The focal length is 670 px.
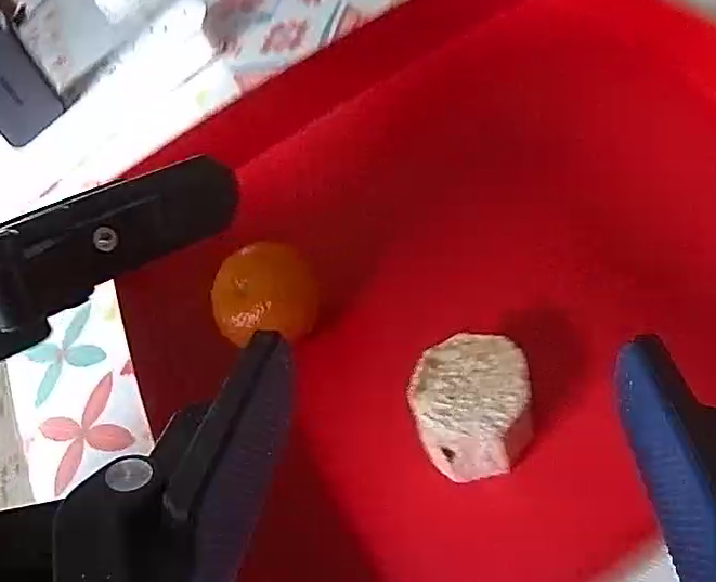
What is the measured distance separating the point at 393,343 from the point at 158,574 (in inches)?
5.92

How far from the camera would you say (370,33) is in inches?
10.95

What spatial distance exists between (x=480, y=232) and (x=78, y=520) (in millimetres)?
180

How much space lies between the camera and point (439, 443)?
0.557 ft

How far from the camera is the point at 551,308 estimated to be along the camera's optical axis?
20.2cm

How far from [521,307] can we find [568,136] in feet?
0.25

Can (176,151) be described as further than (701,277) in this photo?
Yes

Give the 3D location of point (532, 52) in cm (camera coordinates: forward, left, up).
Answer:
(27.2, -7.6, 10.4)

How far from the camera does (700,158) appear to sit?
20.9 cm

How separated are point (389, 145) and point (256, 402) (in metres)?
0.19

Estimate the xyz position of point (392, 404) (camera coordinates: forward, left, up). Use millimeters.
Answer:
(205, -10, -35)

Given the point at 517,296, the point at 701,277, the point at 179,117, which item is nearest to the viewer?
the point at 701,277

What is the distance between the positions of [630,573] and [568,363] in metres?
0.07

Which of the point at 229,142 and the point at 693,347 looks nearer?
the point at 693,347

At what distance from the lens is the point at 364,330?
0.734ft

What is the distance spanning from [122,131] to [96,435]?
0.636ft

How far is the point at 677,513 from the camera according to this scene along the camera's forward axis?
0.08 metres

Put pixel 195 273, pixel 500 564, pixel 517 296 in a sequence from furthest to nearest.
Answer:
1. pixel 195 273
2. pixel 517 296
3. pixel 500 564

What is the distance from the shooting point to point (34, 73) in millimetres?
323

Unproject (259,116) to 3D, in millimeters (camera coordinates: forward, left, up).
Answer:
(284, 44, 75)

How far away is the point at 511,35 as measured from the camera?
0.28 metres

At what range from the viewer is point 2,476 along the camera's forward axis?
0.818 feet

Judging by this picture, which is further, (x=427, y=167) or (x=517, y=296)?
(x=427, y=167)
